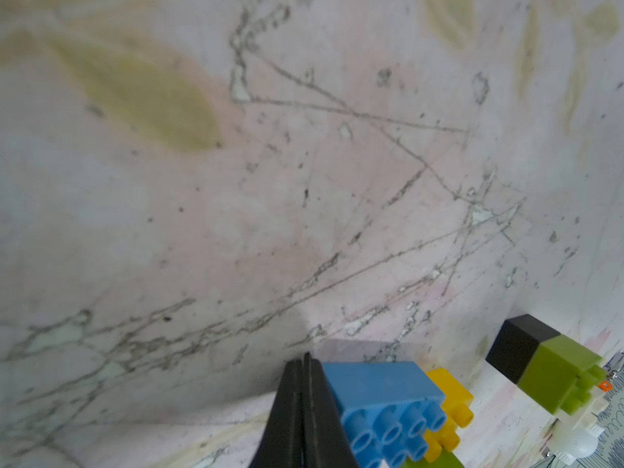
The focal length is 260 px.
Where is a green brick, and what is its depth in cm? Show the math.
Location: (561, 374)
Edges: (540, 404), (583, 346)
Span in the image = sqrt((583 - 540)^2 + (404 - 346)^2) = 72 px
Actual span ≈ 4.1 cm
Depth = focal length * actual span / span in the image = 260 * 4.1 / 72 = 14.8 cm
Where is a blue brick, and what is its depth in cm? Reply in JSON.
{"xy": [389, 398], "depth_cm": 9.5}
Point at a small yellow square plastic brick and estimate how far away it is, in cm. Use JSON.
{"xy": [444, 439], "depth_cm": 12.8}
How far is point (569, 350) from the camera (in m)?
0.150
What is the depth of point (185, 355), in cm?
7.3
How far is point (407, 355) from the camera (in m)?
0.127
